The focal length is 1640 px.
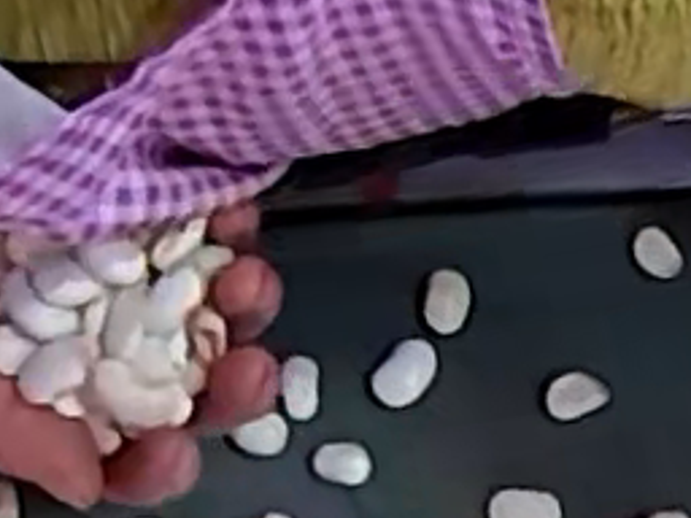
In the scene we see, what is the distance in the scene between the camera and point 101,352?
379 millimetres

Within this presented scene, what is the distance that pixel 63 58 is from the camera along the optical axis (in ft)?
1.07

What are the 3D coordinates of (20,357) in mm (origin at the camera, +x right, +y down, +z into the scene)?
(-75, 23, 392)

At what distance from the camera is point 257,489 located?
1.495 ft

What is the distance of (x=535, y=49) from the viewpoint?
0.31m

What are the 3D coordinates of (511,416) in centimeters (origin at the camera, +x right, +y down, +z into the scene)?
(4.6, 4.4, 45.7)

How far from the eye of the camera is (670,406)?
1.486 feet

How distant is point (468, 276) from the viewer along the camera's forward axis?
0.47 metres

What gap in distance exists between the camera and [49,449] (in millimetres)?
383

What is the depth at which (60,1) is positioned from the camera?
314 millimetres

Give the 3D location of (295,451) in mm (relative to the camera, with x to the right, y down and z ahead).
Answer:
(-14, 53, 457)

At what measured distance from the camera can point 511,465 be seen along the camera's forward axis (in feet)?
1.48
